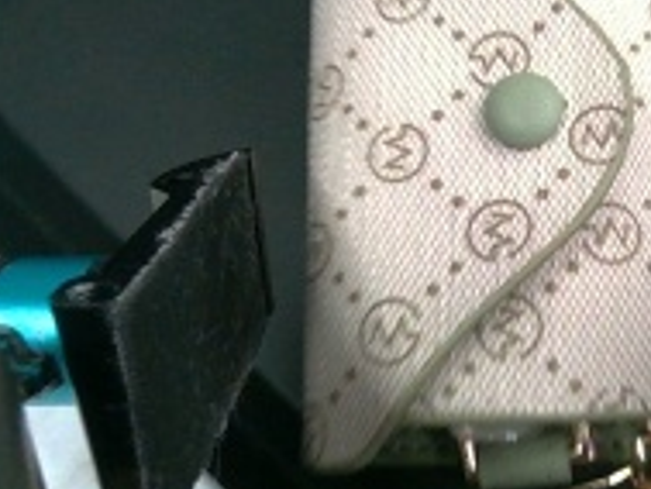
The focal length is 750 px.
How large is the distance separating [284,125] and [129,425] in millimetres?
76

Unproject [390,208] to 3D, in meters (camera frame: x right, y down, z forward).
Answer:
(0.009, -0.005, 0.097)

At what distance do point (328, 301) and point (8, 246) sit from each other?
0.064 meters

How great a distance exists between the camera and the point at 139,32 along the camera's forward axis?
15.1cm

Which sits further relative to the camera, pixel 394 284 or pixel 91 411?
pixel 394 284

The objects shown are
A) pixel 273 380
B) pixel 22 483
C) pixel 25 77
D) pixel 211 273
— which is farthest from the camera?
pixel 25 77

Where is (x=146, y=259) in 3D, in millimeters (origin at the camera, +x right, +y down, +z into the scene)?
(-17, 1, 77)

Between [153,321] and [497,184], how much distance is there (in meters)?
0.044

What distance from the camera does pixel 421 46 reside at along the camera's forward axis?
0.333ft

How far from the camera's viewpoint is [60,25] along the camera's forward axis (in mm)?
155

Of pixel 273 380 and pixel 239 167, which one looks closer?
pixel 239 167

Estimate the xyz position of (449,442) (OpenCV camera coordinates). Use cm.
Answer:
(1.7, 2.6, 9.8)

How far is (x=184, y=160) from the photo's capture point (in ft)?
0.461

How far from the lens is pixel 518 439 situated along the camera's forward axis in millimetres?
95

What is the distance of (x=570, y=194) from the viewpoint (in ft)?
0.293

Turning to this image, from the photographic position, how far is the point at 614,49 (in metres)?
0.094

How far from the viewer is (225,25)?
14.8 cm

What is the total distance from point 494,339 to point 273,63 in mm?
75

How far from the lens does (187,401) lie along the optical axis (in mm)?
82

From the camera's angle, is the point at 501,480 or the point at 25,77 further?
the point at 25,77

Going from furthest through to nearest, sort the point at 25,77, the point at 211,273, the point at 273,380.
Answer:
the point at 25,77
the point at 273,380
the point at 211,273

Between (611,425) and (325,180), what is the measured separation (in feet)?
0.165

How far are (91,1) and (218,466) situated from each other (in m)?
0.094
